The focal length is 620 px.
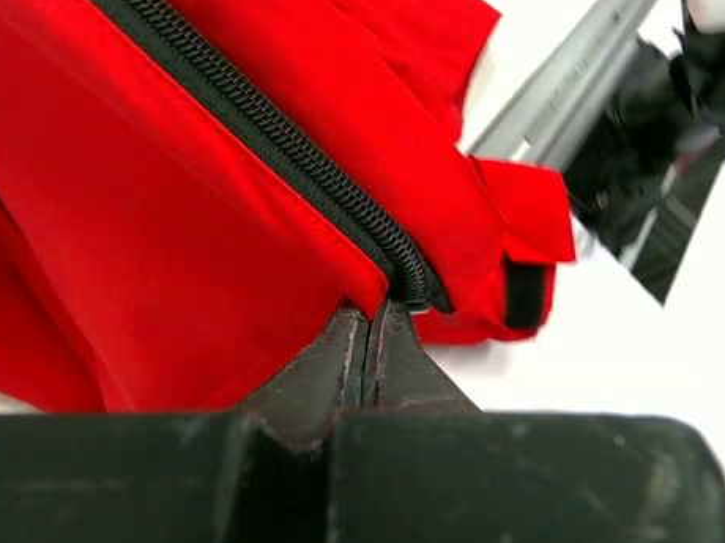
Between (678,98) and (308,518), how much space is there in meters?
0.42

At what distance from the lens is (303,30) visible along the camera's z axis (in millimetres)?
133

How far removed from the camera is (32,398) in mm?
251

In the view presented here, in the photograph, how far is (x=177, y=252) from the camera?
17.0cm

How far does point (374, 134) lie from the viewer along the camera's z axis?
136mm

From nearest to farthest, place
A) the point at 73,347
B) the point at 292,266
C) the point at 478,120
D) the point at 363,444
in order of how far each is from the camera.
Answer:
the point at 363,444
the point at 292,266
the point at 73,347
the point at 478,120

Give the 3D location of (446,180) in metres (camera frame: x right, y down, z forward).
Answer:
(0.020, -0.021, 0.141)

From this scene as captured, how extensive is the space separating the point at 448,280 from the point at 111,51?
88 mm

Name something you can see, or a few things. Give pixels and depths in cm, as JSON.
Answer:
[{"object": "jacket", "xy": [144, 205], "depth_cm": 16.8}, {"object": "zipper", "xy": [223, 95], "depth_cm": 12.7}, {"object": "red cuff", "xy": [530, 244], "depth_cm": 32.4}]

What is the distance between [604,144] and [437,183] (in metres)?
0.34

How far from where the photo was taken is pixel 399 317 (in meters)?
0.13

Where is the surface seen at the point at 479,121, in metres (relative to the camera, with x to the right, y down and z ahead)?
(0.077, -0.098, 0.399)

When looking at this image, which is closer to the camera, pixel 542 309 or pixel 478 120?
pixel 542 309

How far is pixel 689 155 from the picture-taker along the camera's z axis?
472 millimetres

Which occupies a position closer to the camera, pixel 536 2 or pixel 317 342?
pixel 317 342

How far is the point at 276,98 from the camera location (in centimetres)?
13.3

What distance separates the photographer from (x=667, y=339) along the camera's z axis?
0.40 meters

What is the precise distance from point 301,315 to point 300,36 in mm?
69
